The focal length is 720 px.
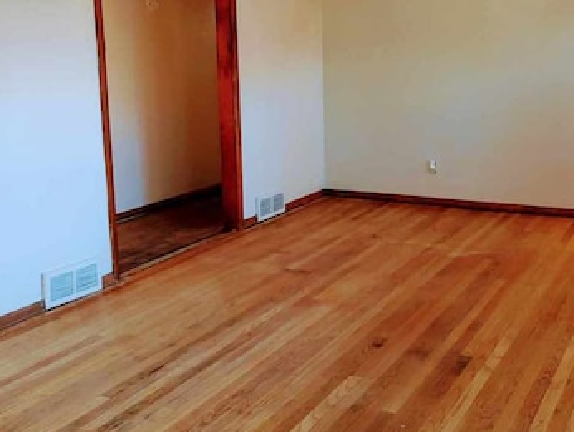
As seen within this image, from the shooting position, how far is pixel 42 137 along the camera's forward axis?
3.64 metres

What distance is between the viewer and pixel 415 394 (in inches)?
107

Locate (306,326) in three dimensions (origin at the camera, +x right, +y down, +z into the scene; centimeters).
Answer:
(9, 51, 342)

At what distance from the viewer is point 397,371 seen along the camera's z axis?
292 cm

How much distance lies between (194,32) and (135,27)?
0.64 metres

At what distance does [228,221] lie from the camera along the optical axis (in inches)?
202

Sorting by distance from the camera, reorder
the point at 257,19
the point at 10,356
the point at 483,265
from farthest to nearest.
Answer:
1. the point at 257,19
2. the point at 483,265
3. the point at 10,356

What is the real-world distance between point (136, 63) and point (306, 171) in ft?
5.19

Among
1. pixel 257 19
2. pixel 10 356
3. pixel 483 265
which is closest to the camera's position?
pixel 10 356

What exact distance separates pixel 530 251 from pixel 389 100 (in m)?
1.91

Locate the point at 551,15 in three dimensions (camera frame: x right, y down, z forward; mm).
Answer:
(1893, -1427, 4903)

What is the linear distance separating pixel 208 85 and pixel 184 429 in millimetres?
4112

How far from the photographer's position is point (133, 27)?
18.2 ft

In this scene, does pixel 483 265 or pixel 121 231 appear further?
pixel 121 231

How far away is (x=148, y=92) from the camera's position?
5772 millimetres

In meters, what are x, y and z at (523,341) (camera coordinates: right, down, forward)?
(1.03, 0.55, 3.12)

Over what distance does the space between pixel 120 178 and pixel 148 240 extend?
794 millimetres

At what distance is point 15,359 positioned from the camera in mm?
3245

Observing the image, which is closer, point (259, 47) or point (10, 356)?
point (10, 356)

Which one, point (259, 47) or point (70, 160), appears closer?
point (70, 160)

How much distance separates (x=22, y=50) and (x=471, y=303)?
8.21 ft

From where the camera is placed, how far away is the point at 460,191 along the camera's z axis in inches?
219

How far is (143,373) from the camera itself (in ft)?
10.0
